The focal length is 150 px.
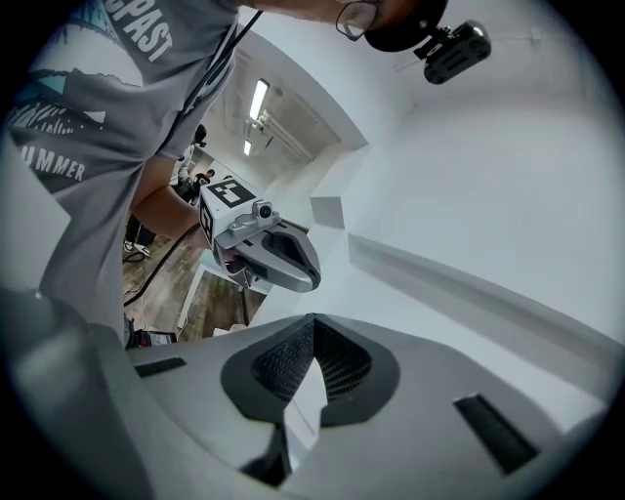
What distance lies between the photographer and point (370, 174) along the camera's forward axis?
0.854 meters

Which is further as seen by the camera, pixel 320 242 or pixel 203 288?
pixel 203 288

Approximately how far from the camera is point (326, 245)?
931mm

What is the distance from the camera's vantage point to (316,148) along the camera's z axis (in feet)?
8.413

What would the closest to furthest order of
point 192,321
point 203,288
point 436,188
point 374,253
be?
point 436,188
point 374,253
point 192,321
point 203,288

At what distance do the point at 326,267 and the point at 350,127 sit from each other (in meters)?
0.977

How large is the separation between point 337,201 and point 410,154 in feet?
2.035

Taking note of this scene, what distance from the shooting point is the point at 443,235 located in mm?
472

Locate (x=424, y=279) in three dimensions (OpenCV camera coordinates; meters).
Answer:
(0.524, 0.152, 0.594)

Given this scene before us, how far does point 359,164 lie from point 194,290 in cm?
151.6

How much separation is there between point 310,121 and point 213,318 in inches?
126.30

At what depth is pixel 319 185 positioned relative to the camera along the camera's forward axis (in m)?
1.105

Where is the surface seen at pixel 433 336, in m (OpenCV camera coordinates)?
(0.501, 0.372, 0.461)

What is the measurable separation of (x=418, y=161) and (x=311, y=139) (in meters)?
2.405

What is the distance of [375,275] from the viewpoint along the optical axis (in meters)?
0.788

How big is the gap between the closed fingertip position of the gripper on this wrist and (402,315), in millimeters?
695

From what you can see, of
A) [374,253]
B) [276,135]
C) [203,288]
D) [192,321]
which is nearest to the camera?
[374,253]

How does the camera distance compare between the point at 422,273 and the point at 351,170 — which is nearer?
the point at 422,273

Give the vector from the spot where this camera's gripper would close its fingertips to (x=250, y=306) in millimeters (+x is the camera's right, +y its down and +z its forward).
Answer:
(-832, 730, 1707)

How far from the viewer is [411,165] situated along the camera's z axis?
74.6 centimetres

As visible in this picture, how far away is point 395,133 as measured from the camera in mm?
975

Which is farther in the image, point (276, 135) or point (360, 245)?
point (276, 135)

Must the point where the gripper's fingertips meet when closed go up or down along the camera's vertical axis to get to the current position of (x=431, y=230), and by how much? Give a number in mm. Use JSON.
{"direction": "up", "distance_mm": 123}

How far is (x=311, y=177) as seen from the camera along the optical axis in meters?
2.114

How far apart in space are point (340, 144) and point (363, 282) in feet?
7.397

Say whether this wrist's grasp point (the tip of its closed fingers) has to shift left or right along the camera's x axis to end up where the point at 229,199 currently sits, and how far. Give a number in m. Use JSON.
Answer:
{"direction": "left", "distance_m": 0.111}

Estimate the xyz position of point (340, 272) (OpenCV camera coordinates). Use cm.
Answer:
(17.4, 16.3, 93.2)
